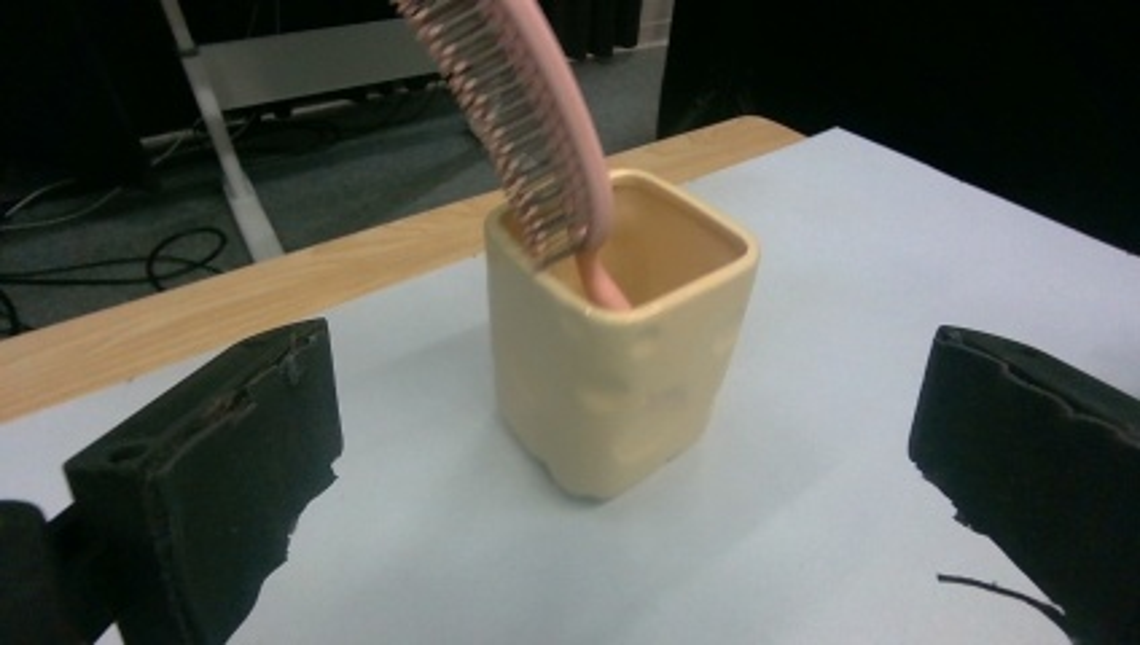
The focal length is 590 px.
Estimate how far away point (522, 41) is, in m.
0.144
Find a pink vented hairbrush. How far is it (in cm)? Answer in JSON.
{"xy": [487, 41], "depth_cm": 14.7}
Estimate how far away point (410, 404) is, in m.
0.291
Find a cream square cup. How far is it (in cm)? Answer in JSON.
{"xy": [606, 374], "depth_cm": 19.4}
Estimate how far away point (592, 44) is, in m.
2.447
